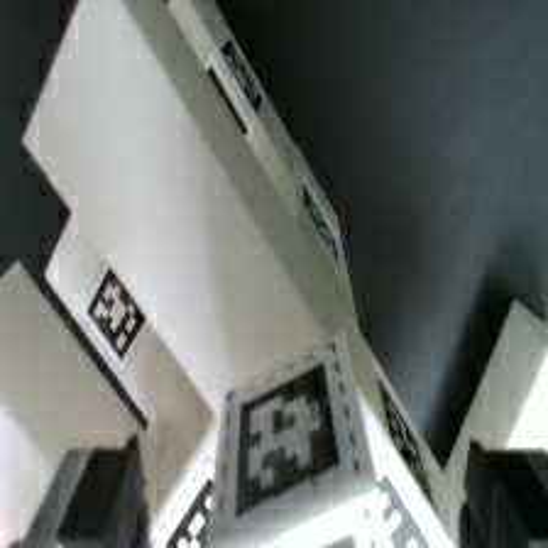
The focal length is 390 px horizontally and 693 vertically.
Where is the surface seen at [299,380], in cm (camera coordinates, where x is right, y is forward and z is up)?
(0.5, 8.4, -1.4)

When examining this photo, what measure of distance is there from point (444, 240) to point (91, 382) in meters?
0.163

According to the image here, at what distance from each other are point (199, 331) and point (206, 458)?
0.027 meters

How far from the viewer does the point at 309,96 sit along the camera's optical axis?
0.181 meters

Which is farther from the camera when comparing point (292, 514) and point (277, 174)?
point (277, 174)

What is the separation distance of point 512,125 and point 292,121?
10.3 centimetres

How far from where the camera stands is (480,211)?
7.49 inches

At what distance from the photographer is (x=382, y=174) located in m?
0.188

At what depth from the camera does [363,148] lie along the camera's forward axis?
18.5 cm

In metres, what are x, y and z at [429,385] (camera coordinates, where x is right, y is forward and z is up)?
(0.082, 0.211, -0.035)

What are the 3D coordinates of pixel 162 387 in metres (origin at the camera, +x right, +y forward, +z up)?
(-0.055, 0.184, -0.032)

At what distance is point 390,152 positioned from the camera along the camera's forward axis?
18.6cm

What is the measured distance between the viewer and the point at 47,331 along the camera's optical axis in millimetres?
135

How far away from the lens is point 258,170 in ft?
0.363

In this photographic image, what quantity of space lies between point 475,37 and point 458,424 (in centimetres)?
11.5

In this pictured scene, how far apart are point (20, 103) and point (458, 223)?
0.216 metres

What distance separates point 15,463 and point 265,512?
0.293ft

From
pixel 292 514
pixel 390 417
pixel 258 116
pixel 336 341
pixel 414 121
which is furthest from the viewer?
pixel 414 121

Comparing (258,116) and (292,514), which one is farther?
(258,116)

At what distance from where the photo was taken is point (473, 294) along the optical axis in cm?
19.9

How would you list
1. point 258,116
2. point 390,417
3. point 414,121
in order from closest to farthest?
point 390,417 → point 258,116 → point 414,121

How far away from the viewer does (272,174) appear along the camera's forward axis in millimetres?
157

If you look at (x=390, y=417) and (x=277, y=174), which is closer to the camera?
(x=390, y=417)
